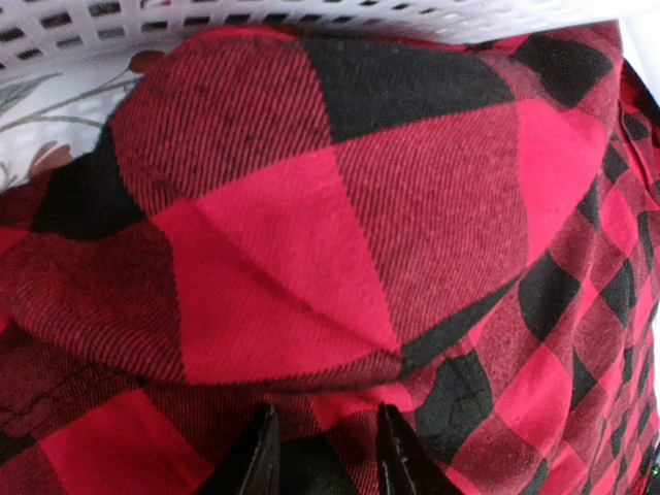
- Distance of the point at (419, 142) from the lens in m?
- 0.065 metres
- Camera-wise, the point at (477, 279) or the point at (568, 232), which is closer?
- the point at (477, 279)
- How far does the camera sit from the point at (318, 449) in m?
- 0.095 metres
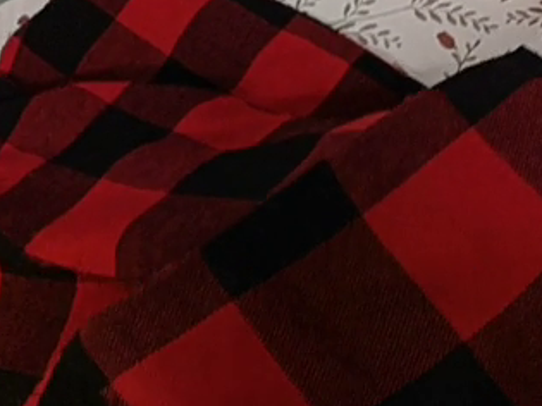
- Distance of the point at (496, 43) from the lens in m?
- 0.237 metres
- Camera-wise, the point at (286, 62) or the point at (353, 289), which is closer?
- the point at (353, 289)
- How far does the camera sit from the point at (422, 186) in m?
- 0.135 metres
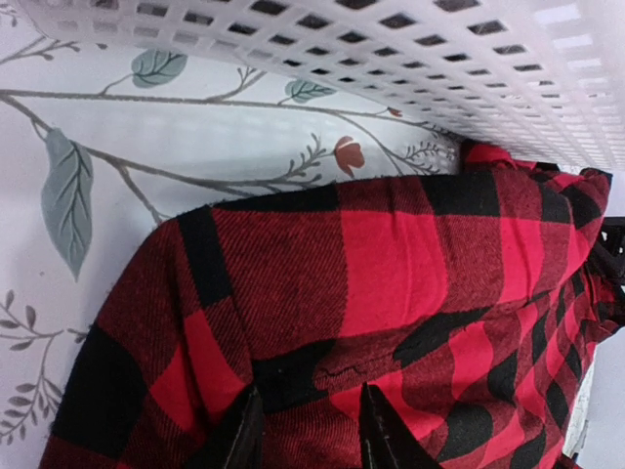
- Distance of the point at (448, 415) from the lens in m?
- 0.128 metres
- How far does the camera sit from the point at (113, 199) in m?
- 0.080 metres
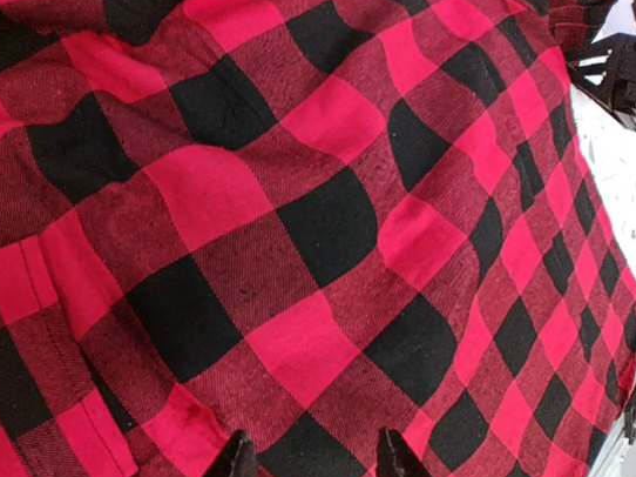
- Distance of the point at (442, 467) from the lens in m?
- 0.202 metres
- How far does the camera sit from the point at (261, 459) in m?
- 0.143 metres
